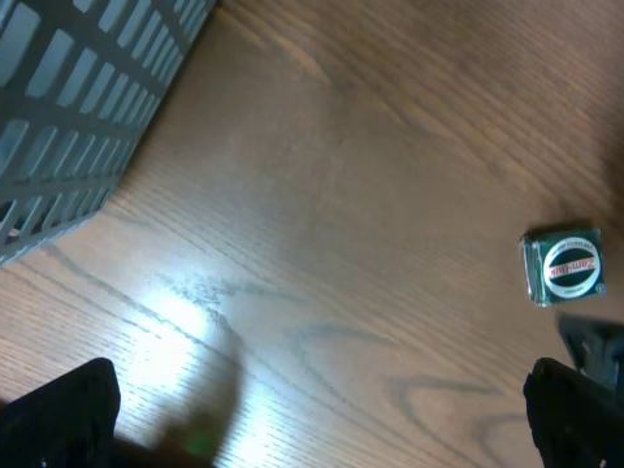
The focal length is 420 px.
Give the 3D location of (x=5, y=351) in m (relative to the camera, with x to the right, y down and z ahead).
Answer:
(-0.270, 0.104, 0.373)

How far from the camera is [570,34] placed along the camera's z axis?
1.236 feet

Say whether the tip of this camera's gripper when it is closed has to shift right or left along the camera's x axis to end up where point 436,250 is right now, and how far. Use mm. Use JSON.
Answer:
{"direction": "right", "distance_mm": 115}

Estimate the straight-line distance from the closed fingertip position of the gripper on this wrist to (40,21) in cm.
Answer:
14.2

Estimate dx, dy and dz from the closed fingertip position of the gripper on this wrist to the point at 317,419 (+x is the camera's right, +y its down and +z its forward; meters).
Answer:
(0.005, 0.143, 0.307)

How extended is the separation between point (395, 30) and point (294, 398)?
0.35 metres

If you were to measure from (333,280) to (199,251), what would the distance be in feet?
0.40

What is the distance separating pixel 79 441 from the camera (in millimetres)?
83

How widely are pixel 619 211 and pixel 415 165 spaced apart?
0.686ft

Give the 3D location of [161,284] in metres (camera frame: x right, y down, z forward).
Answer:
(-0.133, 0.044, 0.376)

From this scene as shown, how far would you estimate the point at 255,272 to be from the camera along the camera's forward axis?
0.38 meters

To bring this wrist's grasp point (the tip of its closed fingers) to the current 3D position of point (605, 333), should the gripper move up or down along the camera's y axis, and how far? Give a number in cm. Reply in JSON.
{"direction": "down", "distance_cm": 3.1}

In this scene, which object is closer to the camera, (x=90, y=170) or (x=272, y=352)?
(x=90, y=170)

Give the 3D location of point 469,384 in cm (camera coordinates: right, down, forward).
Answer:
(15.5, 14.7, 41.0)

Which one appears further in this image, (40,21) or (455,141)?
(455,141)

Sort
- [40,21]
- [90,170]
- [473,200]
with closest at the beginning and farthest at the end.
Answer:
[40,21]
[90,170]
[473,200]

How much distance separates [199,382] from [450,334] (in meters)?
0.24

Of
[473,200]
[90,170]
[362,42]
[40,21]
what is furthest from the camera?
[473,200]

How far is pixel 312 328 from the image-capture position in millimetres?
391

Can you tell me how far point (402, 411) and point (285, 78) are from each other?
1.078ft

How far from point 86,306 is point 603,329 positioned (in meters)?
0.40

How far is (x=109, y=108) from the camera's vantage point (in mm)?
239

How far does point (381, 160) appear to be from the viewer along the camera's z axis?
1.238 ft

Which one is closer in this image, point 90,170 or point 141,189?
point 90,170

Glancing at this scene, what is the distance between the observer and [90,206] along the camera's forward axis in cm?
31.1

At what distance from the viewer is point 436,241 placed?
39.0cm

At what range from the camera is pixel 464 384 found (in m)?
0.41
